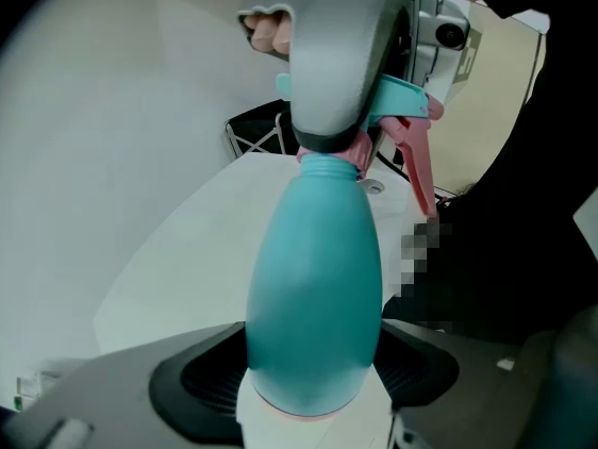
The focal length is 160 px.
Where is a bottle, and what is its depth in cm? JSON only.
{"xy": [314, 304], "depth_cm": 5.8}
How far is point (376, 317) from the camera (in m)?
0.063
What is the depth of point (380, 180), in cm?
39.9
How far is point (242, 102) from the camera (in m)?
1.008
